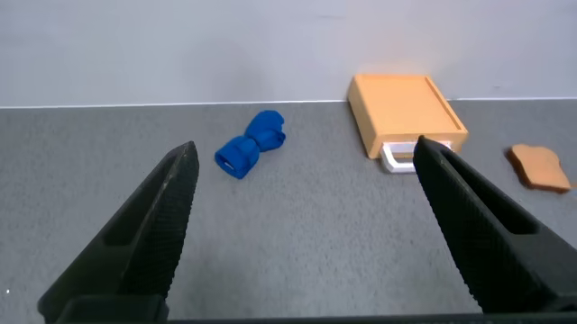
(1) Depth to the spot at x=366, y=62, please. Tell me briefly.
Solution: 70.0 cm.
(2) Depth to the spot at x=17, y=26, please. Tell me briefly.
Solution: 58.3 cm.
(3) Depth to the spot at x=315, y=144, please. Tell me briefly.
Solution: 66.3 cm.
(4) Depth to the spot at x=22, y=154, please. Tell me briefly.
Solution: 61.0 cm.
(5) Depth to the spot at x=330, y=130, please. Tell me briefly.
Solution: 69.7 cm.
